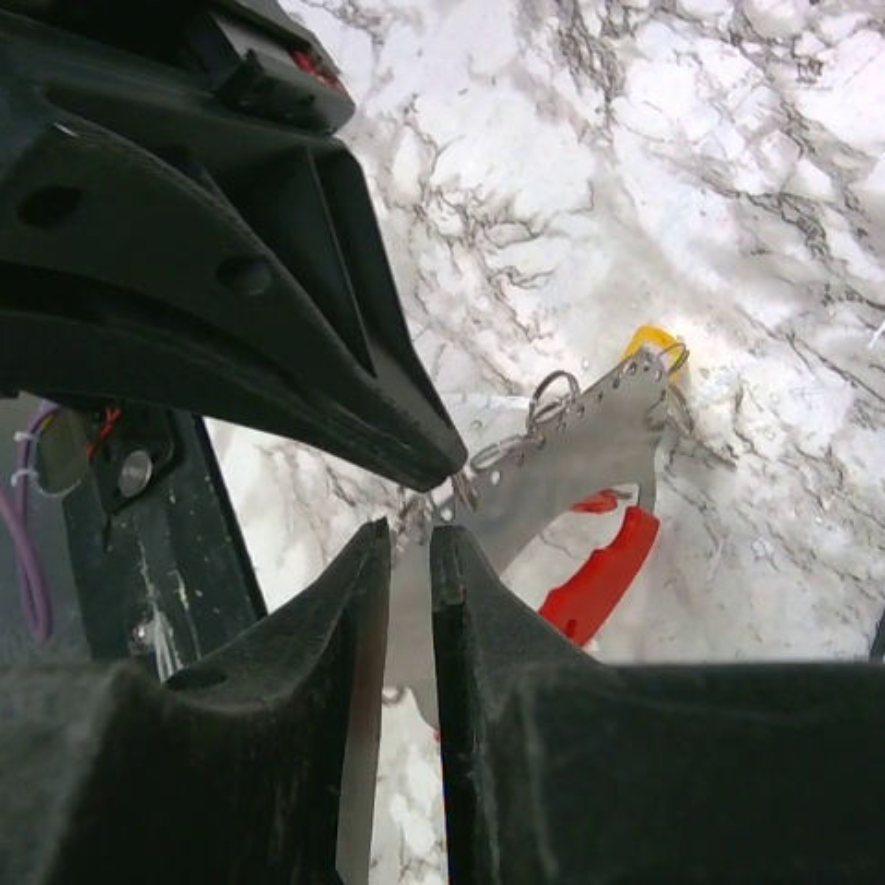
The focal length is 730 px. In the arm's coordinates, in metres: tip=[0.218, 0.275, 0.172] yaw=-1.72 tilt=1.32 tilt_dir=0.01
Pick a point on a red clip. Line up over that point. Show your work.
Red clip: pixel (581, 603)
Spot straight below the gripper: (606, 617)
Offset right in the image ≈ -0.005 m
Offset up in the image ≈ 0.003 m
Image right, in the arm's axes = (cos(yaw), sin(yaw)) = (cos(-1.72), sin(-1.72)) = (-0.149, -0.989)
Image up, in the arm's axes = (-sin(yaw), cos(yaw)) = (0.989, -0.149)
Move = offset right * image right + offset up * image up = -0.005 * (-0.149, -0.989) + 0.003 * (0.989, -0.149) = (0.004, 0.004) m
Target = tip + move = (0.218, 0.275) + (0.004, 0.004) = (0.222, 0.279) m
Distance to move = sqrt(0.004^2 + 0.004^2) = 0.006 m
Already lined up (within 0.02 m)? 0.006 < 0.02, so yes
